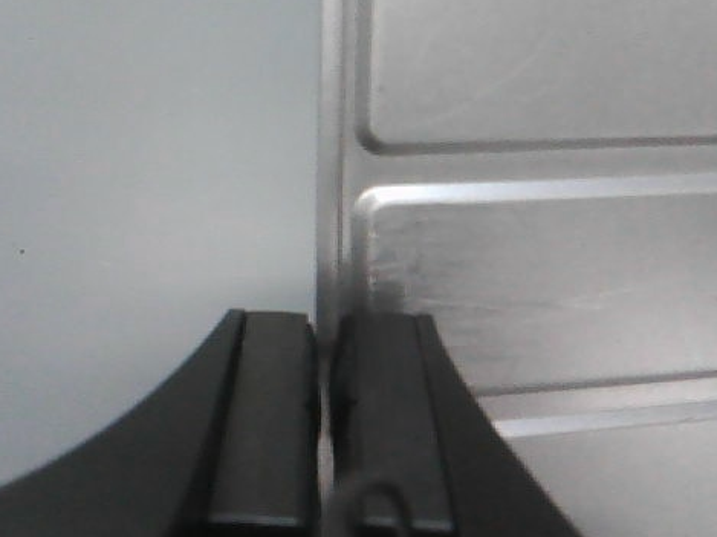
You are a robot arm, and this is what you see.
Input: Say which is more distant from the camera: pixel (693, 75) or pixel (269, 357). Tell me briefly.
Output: Of the two, pixel (693, 75) and pixel (269, 357), the farther is pixel (693, 75).
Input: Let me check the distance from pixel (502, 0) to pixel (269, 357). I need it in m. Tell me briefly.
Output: The straight-line distance between pixel (502, 0) and pixel (269, 357) is 0.066 m.
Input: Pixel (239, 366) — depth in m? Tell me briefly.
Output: The distance between the lens and pixel (239, 366) is 0.102 m.
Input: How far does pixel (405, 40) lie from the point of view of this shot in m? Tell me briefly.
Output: The distance from the camera to pixel (405, 40) is 0.115 m.
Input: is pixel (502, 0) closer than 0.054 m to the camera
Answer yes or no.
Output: no
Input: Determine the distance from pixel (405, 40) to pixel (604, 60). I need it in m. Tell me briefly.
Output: Going straight from pixel (405, 40) to pixel (604, 60) covers 0.033 m.
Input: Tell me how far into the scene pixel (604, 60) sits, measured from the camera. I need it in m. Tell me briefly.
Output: From where the picture was taken, pixel (604, 60) is about 0.122 m away.
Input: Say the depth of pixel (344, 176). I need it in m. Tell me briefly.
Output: The camera is separated from pixel (344, 176) by 0.118 m.
